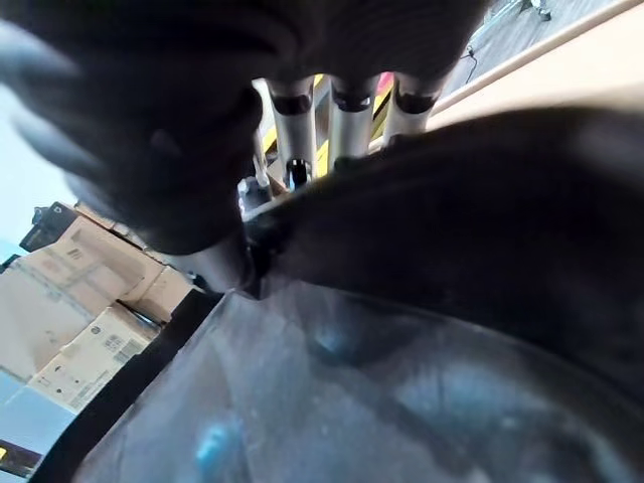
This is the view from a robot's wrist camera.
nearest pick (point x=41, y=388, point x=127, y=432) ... Point x=127, y=432
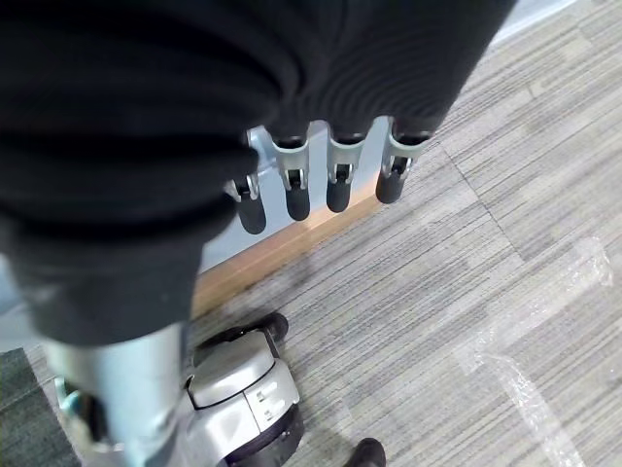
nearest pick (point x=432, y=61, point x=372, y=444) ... Point x=432, y=61
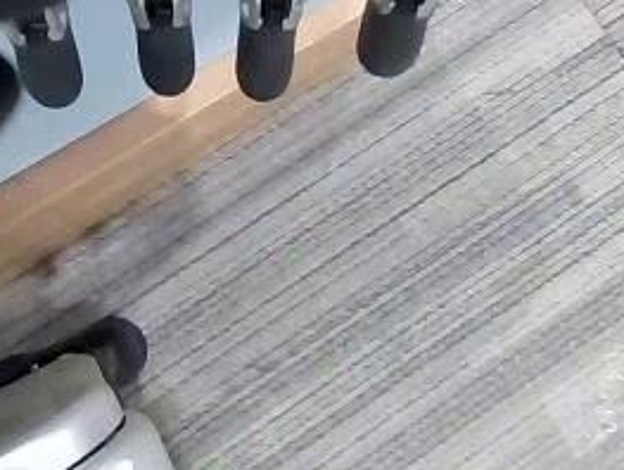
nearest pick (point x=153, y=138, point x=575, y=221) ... Point x=153, y=138
